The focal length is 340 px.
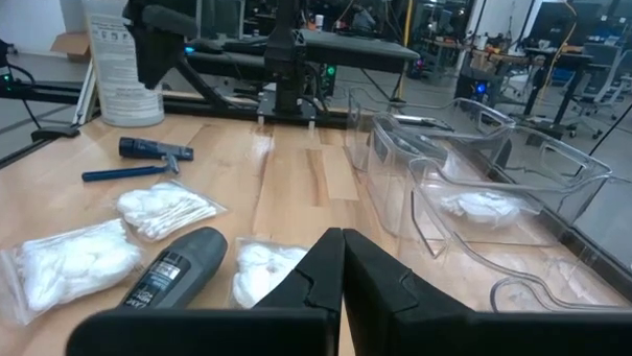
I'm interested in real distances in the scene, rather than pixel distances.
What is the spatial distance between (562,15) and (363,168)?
4.960 meters

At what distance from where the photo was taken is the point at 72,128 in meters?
0.561

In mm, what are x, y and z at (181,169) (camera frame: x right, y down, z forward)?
(-194, -12, 486)

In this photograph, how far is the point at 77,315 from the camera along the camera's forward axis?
0.249m

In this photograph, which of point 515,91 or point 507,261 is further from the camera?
point 515,91

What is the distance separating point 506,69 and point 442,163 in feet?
16.684

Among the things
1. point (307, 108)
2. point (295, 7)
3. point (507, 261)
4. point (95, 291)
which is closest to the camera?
point (95, 291)

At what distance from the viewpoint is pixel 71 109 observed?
2.268 ft

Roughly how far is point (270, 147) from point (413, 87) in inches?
216.78

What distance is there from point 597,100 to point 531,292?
5.722 m

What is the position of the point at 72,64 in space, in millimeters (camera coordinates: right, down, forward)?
(-3499, -1637, 4830)

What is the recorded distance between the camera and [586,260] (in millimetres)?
387

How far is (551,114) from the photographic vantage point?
4626mm

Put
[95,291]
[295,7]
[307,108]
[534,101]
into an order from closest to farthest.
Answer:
[95,291], [295,7], [307,108], [534,101]

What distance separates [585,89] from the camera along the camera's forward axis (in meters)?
4.516

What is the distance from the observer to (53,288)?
0.248m

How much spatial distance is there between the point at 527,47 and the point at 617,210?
4.921 meters

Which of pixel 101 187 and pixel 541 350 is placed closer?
pixel 541 350

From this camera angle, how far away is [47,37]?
481.7cm

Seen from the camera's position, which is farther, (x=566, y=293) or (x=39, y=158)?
(x=39, y=158)

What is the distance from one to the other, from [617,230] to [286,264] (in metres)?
0.399

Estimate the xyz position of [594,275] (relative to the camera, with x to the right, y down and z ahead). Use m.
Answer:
(0.309, 0.107, 0.370)

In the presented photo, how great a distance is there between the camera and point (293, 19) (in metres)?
0.643
